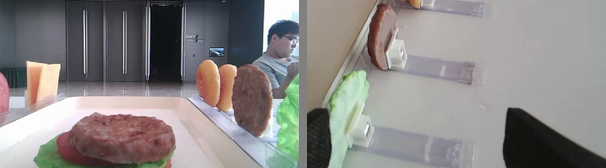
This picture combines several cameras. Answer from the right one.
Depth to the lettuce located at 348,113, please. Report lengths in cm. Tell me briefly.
The distance between the lens and the lettuce located at 348,113 is 30.7 cm.
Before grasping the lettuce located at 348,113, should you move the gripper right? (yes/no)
no
